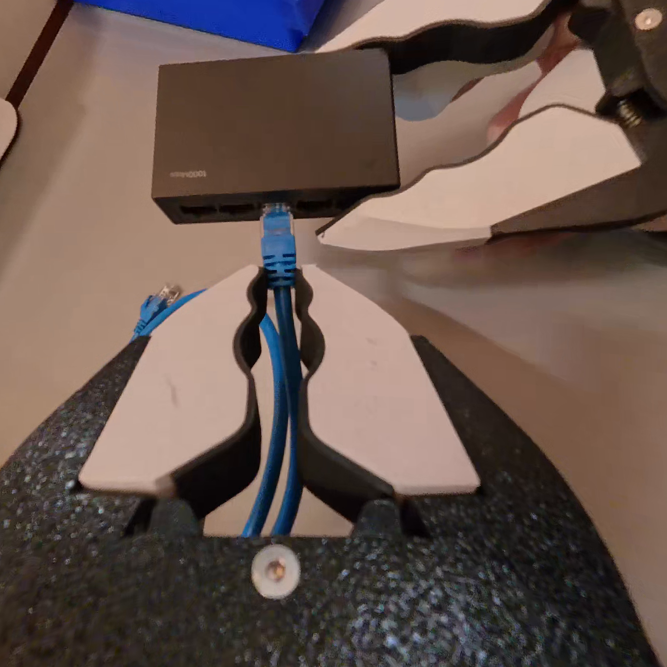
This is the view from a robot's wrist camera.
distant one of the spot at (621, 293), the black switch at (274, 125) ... The spot at (621, 293).
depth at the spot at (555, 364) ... 8.8 inches.
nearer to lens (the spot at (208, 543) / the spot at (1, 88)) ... The spot at (208, 543).
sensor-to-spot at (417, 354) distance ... 3.7 inches.
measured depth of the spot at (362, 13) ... 10.2 inches.
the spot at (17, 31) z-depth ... 12.0 inches.
